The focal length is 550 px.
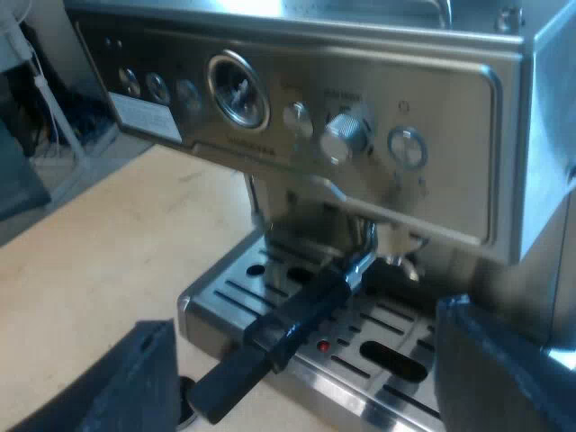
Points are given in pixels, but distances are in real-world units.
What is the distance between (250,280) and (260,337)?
20.3 centimetres

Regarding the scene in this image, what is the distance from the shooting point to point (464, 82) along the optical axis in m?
0.201

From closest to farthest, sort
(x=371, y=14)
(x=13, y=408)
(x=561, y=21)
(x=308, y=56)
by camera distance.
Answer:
(x=561, y=21), (x=371, y=14), (x=308, y=56), (x=13, y=408)

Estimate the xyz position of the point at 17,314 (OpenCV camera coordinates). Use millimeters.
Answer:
(-319, 101, 636)

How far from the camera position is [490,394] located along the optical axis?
0.092 m

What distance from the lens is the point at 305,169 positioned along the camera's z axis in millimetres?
295

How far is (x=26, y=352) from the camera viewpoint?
585 mm

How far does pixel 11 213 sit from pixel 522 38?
4.778ft

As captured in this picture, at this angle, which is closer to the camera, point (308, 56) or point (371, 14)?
point (371, 14)

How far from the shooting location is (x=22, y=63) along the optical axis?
2.264 meters

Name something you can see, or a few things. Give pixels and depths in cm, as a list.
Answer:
- metal holder (357, 268): 35.9 cm
- slotted drip tray (360, 346): 44.2 cm
- round gauge (238, 89): 29.2 cm

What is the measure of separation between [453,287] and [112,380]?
40.3cm

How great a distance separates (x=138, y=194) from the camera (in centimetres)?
79.1

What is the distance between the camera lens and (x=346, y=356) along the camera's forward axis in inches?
17.17

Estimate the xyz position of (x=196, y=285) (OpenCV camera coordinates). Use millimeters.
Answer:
(-96, 57, 532)

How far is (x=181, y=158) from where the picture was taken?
33.41 inches

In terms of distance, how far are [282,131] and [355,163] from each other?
0.046 m
